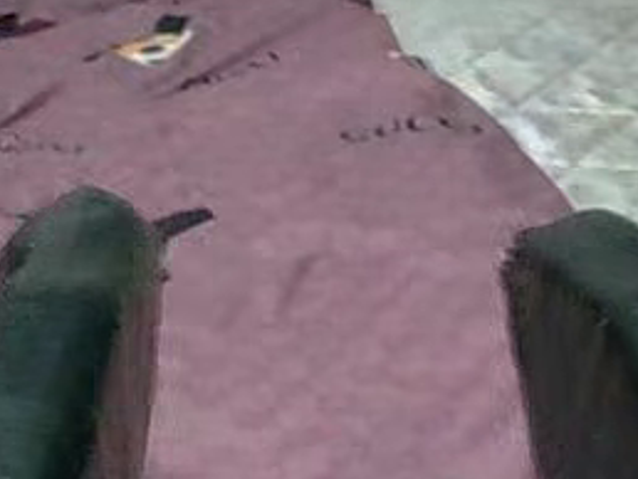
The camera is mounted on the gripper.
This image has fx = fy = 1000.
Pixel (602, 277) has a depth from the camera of 9 centimeters.
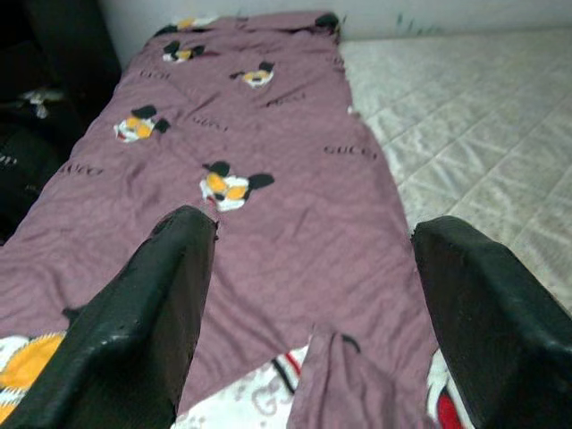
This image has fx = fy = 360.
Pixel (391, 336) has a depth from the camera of 40 centimeters.
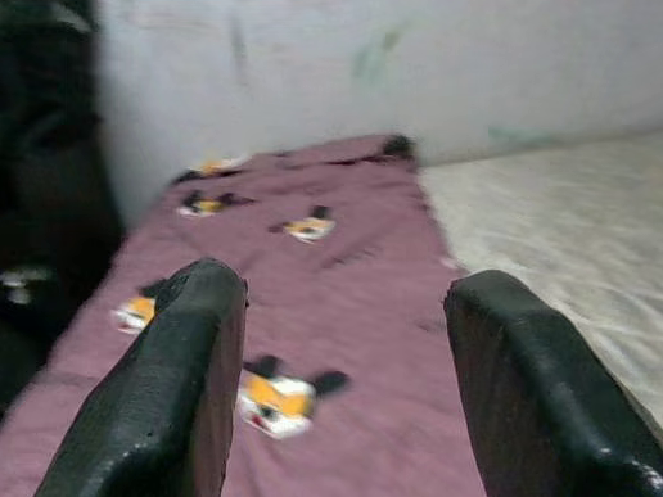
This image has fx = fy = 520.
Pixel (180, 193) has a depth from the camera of 122 centimeters.
